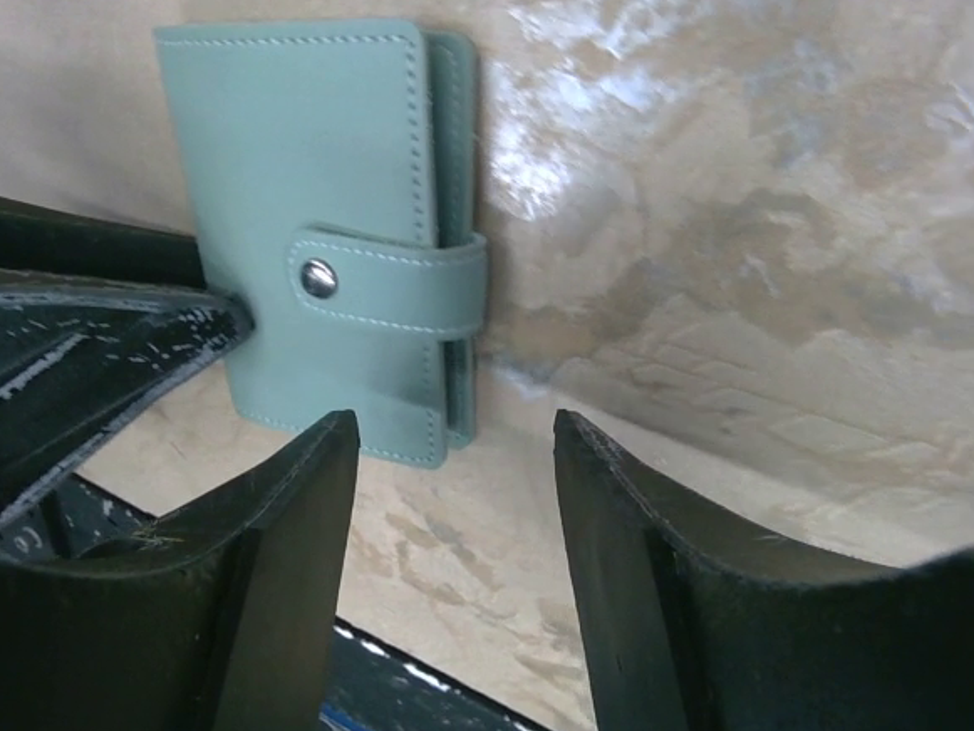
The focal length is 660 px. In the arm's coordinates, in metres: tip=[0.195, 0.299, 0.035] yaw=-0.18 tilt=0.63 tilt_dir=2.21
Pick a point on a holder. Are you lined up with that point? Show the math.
Holder: pixel (310, 202)
Spot straight below the gripper: (498, 380)
Error right in the picture ≈ -0.037 m
Error up in the picture ≈ 0.046 m
Picture right, in the arm's axes = (cos(yaw), sin(yaw)) = (cos(-0.18), sin(-0.18)) = (0.984, -0.179)
Picture up, in the arm's axes = (-sin(yaw), cos(yaw)) = (0.179, 0.984)
Move = error right × picture right + error up × picture up = -0.037 × (0.984, -0.179) + 0.046 × (0.179, 0.984) = (-0.028, 0.052) m
Target = tip + move = (0.195, 0.299) + (-0.028, 0.052) = (0.167, 0.351) m
Distance to move = √((-0.028)² + 0.052²) = 0.059 m
Lined up (within 0.02 m)? 0.059 ≥ 0.02, so no
